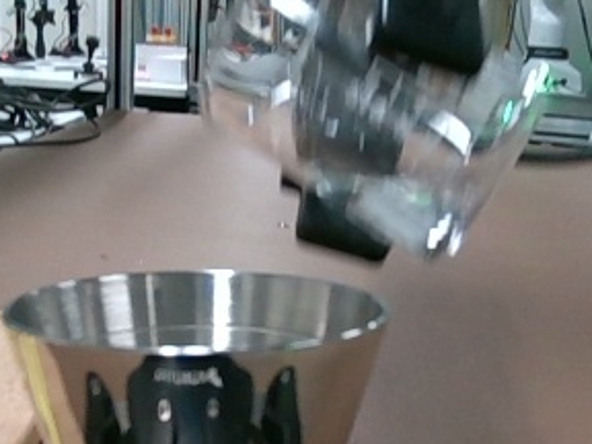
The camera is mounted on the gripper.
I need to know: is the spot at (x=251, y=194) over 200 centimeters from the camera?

No.

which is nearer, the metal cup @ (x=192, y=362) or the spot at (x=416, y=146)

The metal cup @ (x=192, y=362).

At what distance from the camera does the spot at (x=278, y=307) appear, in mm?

120 millimeters.

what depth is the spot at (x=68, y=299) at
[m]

0.12 meters.

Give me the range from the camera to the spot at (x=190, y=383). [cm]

8 centimeters.

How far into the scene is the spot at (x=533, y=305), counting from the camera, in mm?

542 millimeters.

